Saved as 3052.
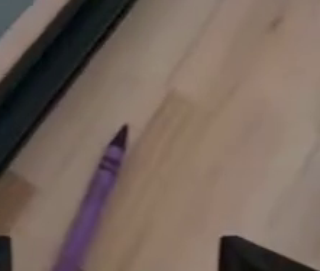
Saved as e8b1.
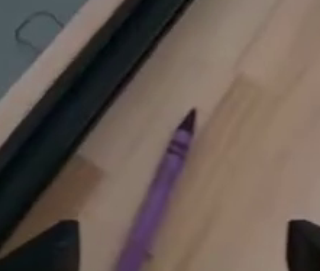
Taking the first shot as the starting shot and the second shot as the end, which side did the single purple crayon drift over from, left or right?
Left.
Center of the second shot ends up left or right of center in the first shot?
Left.
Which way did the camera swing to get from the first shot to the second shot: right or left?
Left.
